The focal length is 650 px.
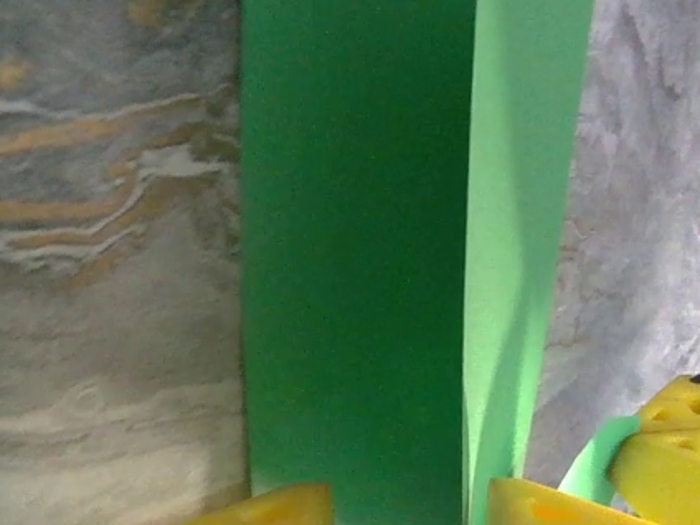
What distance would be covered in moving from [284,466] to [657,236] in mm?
213

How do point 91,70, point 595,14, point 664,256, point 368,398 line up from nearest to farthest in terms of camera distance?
point 91,70
point 368,398
point 595,14
point 664,256

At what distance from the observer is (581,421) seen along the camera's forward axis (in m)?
0.244

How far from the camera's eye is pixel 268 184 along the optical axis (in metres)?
0.081

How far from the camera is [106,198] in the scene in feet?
0.220

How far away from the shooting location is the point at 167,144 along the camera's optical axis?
0.232ft

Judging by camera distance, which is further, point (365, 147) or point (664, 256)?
point (664, 256)

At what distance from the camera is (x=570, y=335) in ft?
0.660

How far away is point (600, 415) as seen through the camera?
264 mm

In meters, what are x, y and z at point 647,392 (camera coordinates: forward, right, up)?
(0.337, 0.161, -0.070)

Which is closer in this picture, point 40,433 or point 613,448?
point 40,433

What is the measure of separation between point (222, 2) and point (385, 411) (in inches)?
2.21

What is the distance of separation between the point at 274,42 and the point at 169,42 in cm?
1.3

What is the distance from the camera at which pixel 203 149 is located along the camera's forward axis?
74 mm

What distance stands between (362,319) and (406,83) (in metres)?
0.031

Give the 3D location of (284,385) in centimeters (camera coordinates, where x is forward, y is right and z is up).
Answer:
(9.0, -0.9, -1.7)

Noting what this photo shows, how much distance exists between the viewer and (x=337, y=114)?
0.079 meters

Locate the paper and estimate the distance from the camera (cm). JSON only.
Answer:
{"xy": [359, 205], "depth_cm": 8.2}
